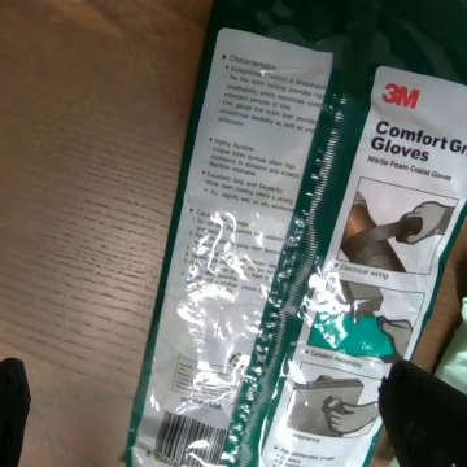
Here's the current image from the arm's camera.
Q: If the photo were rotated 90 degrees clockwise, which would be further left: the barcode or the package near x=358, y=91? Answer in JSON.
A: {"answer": "the barcode"}
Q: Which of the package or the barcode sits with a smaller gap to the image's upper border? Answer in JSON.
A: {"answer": "the package"}
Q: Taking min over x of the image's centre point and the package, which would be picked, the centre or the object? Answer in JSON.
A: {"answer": "the centre"}
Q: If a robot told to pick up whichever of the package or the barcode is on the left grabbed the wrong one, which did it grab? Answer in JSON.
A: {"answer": "the package"}
